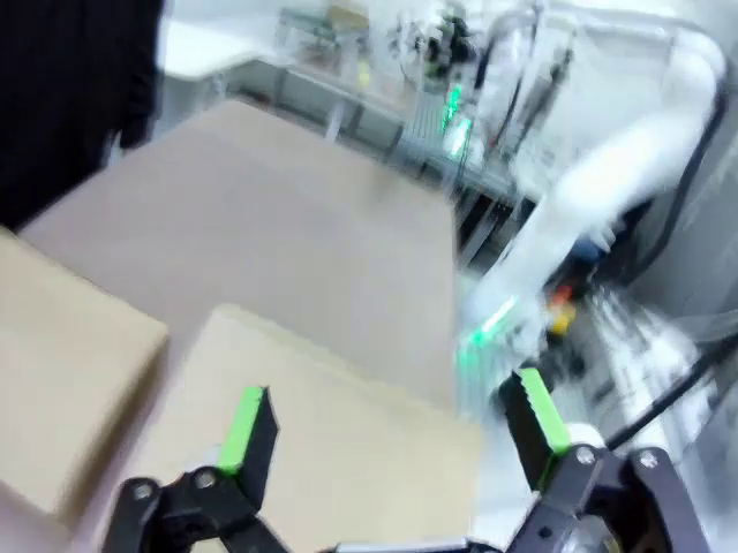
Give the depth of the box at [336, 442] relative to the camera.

approx. 31.9cm

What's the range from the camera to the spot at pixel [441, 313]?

approx. 64.8cm

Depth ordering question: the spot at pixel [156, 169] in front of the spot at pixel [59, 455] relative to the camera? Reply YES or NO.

NO

